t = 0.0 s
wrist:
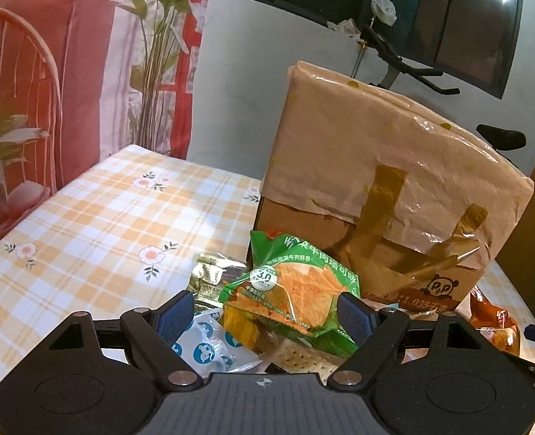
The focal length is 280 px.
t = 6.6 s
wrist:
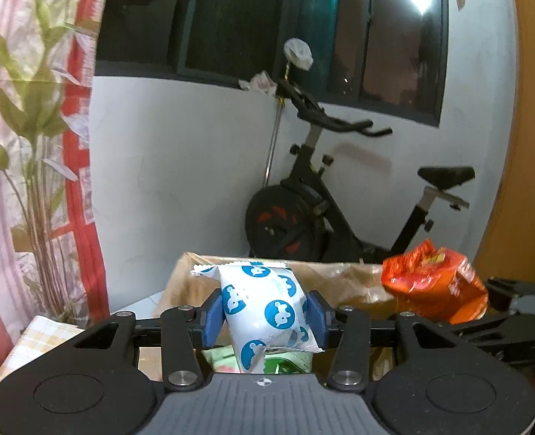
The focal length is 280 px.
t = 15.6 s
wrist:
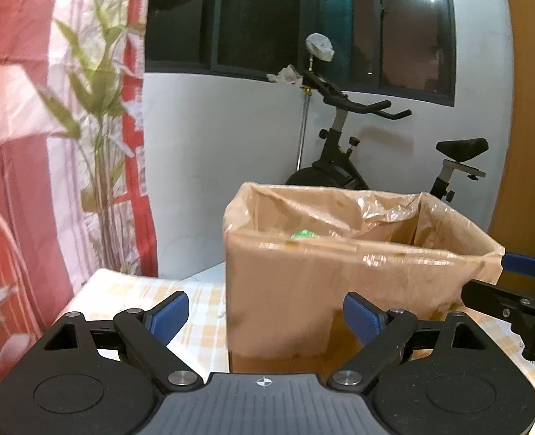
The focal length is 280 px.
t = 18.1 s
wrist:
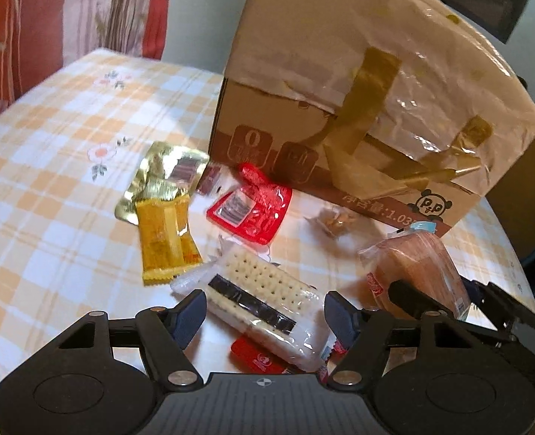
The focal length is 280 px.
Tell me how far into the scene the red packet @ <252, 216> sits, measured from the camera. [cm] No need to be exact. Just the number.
24

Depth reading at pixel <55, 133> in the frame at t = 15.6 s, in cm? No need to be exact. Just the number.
37

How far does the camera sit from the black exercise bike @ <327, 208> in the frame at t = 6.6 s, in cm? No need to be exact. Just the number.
123

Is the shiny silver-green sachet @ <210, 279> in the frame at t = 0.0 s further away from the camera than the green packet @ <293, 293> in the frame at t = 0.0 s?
yes

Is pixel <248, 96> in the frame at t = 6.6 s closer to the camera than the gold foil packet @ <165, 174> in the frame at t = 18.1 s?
no

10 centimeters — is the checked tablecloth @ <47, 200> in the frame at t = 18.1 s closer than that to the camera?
no

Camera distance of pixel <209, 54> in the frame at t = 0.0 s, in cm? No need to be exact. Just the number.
98

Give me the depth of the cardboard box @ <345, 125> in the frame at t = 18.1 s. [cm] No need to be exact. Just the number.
21

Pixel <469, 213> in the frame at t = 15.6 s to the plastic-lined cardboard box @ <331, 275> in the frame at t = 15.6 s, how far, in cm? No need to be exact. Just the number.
130

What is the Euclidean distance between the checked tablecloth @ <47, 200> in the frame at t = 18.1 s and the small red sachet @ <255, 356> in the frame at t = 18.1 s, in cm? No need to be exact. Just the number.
21

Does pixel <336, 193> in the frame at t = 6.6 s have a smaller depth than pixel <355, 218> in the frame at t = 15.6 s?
no

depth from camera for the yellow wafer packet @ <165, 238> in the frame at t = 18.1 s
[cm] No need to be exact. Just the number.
19

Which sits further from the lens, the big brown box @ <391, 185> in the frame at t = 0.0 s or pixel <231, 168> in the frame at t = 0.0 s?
pixel <231, 168> in the frame at t = 0.0 s

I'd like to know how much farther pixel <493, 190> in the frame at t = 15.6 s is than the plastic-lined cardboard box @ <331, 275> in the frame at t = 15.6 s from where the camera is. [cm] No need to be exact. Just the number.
78

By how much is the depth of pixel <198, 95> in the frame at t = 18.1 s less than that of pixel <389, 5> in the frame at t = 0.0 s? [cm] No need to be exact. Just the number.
88

